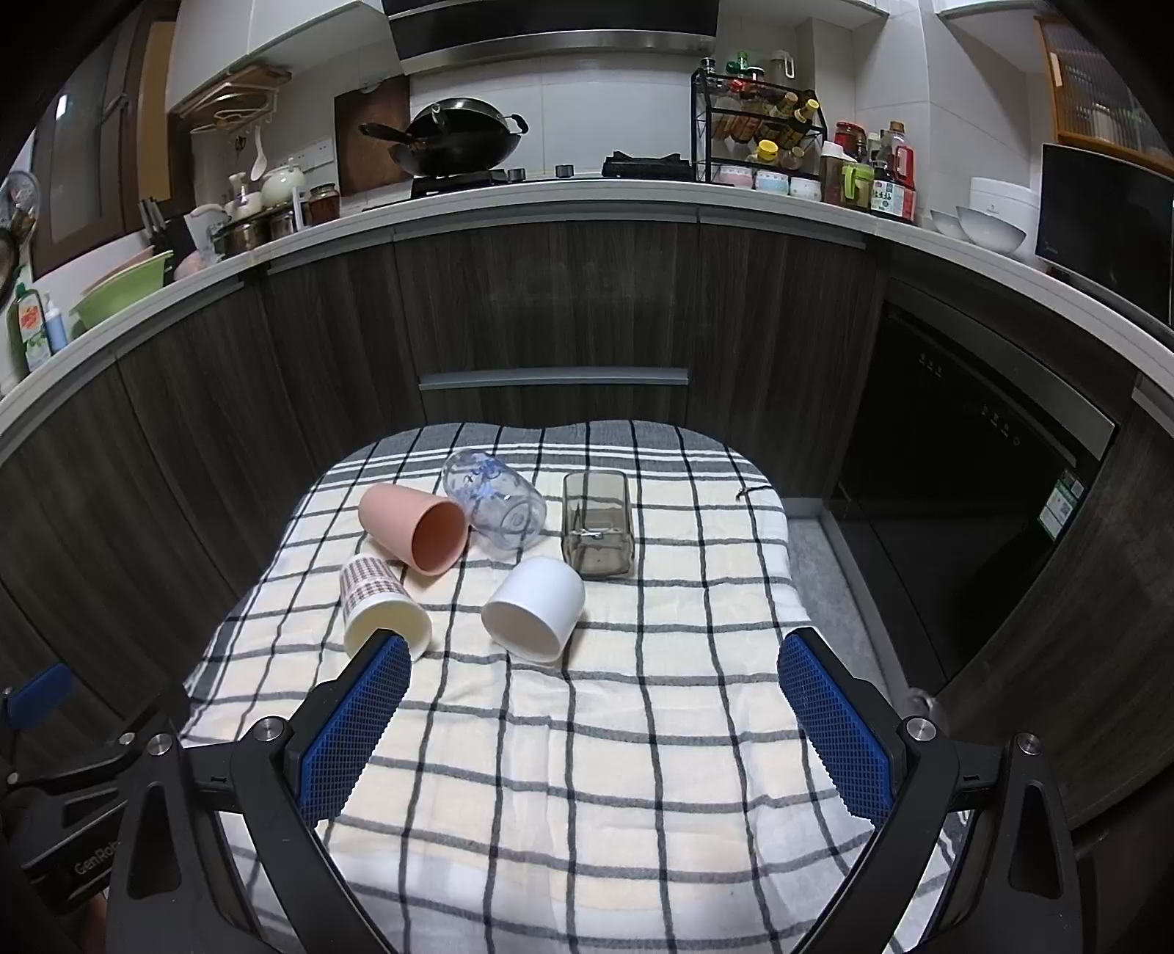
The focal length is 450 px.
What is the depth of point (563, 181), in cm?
63.7
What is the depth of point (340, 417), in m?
0.973
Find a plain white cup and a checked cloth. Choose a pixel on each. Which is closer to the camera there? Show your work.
Plain white cup: pixel (532, 614), depth ≈ 30.2 cm
Checked cloth: pixel (637, 793), depth ≈ 25.3 cm
Compare the depths: 25.3 < 30.2
Answer: checked cloth
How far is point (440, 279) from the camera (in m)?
0.774
